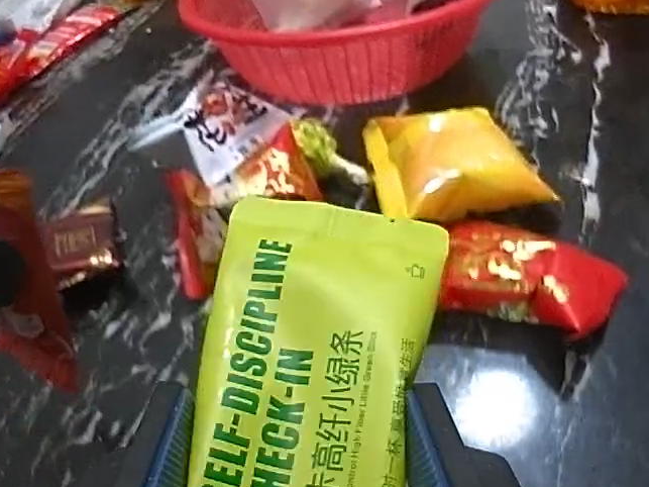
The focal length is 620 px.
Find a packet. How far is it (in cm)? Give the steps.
Pixel: (437, 164)
Endpoints: (373, 174), (523, 157)
Size in the image = √((523 − 373)² + (174 − 157)²) = 151 px
Physical size ≈ 6.0 cm
Distance from the camera = focal length × physical size ÷ size in the image = 620 × 6.0 ÷ 151 = 24.6 cm
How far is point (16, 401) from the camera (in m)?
0.23
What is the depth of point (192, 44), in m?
0.41
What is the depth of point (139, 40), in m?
0.44
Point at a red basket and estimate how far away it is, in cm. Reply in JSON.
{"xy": [392, 55], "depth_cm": 27.8}
